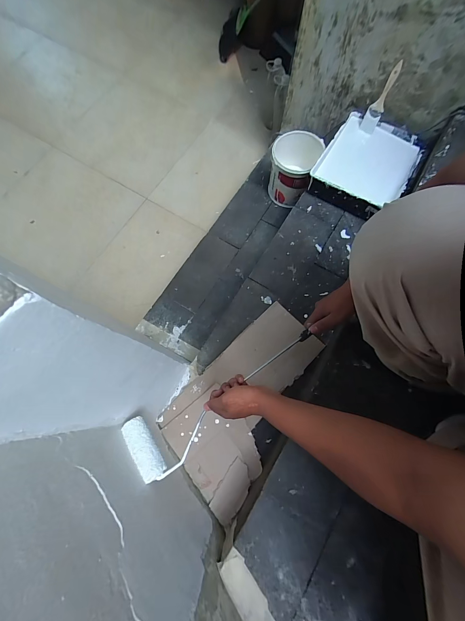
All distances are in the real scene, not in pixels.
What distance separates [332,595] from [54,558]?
0.52 m

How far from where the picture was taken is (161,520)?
45.9 centimetres

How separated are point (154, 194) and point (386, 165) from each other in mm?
976

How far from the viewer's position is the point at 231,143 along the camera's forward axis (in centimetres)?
148.3

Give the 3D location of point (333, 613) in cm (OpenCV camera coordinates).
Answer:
(18.4, 55.1, 49.4)

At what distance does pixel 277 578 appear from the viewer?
1.680 feet

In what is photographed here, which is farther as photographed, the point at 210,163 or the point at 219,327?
the point at 210,163

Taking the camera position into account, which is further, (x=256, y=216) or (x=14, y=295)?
(x=256, y=216)

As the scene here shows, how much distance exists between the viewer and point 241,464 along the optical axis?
0.68 m

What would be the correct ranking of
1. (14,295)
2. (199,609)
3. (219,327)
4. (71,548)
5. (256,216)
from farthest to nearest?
1. (256,216)
2. (219,327)
3. (199,609)
4. (71,548)
5. (14,295)

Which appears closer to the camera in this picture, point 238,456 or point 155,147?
point 238,456

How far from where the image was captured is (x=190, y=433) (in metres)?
0.70

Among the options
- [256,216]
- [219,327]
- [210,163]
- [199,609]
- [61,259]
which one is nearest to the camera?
[199,609]

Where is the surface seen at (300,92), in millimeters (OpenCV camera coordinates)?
(261, -835, 1045)

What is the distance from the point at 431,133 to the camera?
897 mm

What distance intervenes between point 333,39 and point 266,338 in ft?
3.20

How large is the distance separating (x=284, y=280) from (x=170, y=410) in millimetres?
499

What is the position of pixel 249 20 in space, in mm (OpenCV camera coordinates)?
(99, -1681, 1580)

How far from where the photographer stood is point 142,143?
134.3 cm

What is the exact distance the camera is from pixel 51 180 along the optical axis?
128.1 cm

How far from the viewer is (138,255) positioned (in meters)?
1.23

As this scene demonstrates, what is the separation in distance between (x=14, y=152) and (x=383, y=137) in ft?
5.13

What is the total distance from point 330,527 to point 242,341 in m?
0.45
